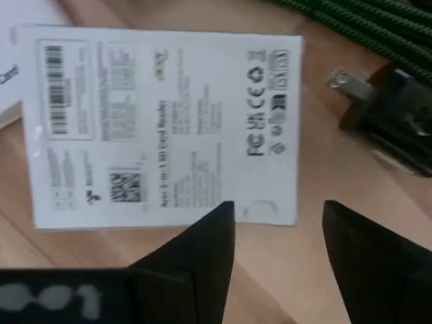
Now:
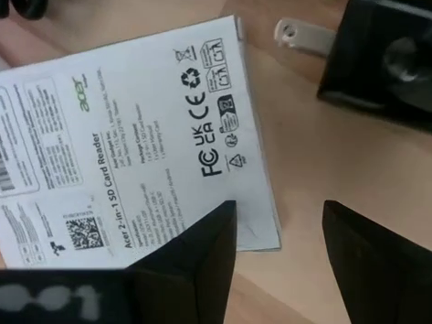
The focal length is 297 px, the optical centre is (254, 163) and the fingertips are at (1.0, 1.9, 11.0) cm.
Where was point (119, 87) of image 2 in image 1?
[194, 67]
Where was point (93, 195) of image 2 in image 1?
[144, 154]
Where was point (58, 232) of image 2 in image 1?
[99, 182]
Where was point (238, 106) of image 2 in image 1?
[289, 105]
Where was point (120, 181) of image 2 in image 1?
[173, 146]
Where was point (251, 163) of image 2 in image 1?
[288, 152]
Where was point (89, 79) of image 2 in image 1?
[170, 54]
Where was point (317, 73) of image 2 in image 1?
[340, 109]
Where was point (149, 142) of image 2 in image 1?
[209, 117]
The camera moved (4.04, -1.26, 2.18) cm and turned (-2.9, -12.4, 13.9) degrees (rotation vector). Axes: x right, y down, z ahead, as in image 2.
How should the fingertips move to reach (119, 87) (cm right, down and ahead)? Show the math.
Same point in image 1: (194, 67)
Lens distortion: small
Without the rotation = (194, 67) rotated by (2.9, 12.4, -13.9) degrees = (235, 63)
Parallax in x = 235 - 119 = 116 px
Pixels from centre = 235 - 254 = -19 px
Depth = (focal length * move right - pixels from centre * move ahead) / parallax = (297 * 4.04 - (-19) * 2.18) / 116 = (1199.88 - (-41.42)) / 116 = 1241.3 / 116 = 10.7 cm
Right of the camera = (x - centre x) * depth / focal length = (119 - 254) * 10.7 / 297 = -4.9 cm
Down from the camera = (y - centre y) * depth / focal length = (87 - 163) * 10.7 / 297 = -2.7 cm
Offset = (right, down, depth) - fingertips = (-4.9, -2.7, 10.7) - (1.0, 1.9, 11.0) = (-5.9, -4.6, -0.3) cm
Is that point where the fingertips would close? no
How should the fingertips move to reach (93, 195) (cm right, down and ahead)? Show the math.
Same point in image 1: (144, 154)
Lens distortion: small
Without the rotation = (144, 154) rotated by (2.9, 12.4, -13.9) degrees = (211, 158)
Parallax in x = 211 - 93 = 118 px
Pixels from centre = 211 - 254 = -43 px
Depth = (focal length * move right - pixels from centre * move ahead) / parallax = (297 * 4.04 - (-43) * 2.18) / 118 = (1199.88 - (-93.74)) / 118 = 1293.62 / 118 = 11.0 cm
Right of the camera = (x - centre x) * depth / focal length = (93 - 254) * 11.0 / 297 = -6.0 cm
Down from the camera = (y - centre y) * depth / focal length = (195 - 163) * 11.0 / 297 = 1.2 cm
Offset = (right, down, depth) - fingertips = (-6.0, 1.2, 11.0) - (1.0, 1.9, 11.0) = (-7.0, -0.7, 0.0) cm
Is that point where the fingertips would close? no
